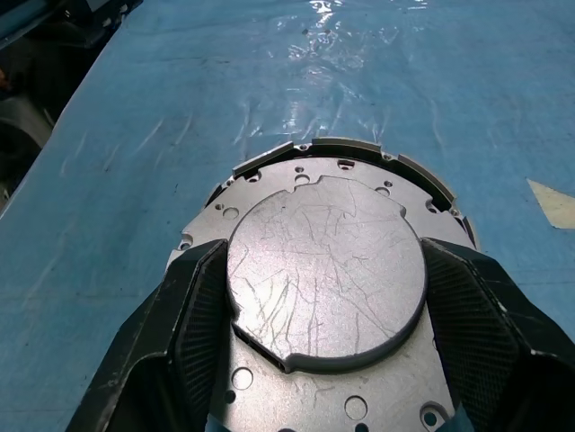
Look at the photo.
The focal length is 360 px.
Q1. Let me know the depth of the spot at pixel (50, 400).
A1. I'd estimate 125 mm.

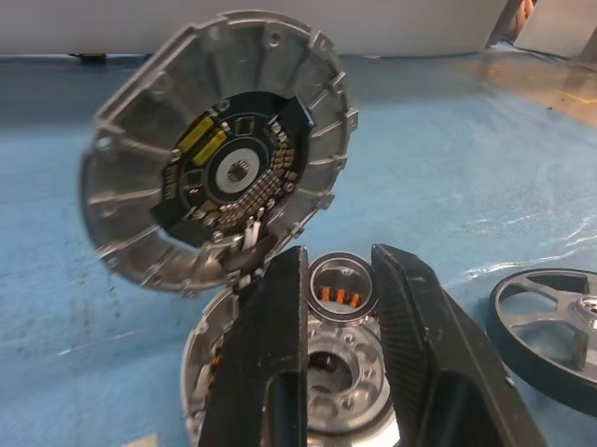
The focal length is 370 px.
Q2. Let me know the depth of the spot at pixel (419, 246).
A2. I'd estimate 224 mm.

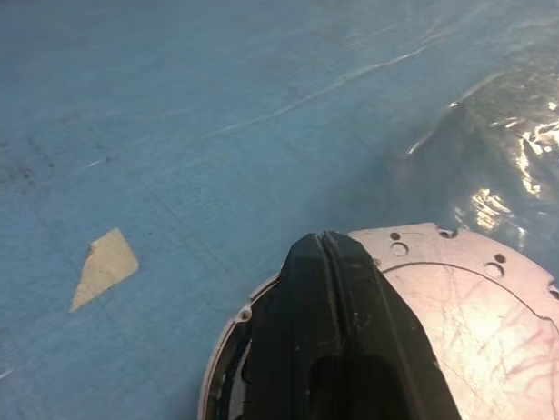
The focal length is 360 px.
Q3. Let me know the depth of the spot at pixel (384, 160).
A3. I'd estimate 191 mm.

